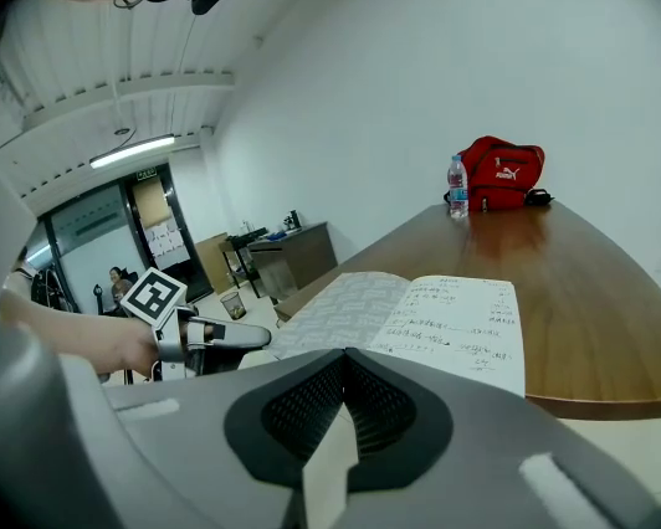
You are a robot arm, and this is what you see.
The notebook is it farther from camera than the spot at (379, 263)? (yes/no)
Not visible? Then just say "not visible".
no
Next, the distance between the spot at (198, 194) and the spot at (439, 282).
3976 mm
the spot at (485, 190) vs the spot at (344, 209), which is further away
the spot at (344, 209)
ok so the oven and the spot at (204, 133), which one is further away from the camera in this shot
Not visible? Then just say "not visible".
not visible
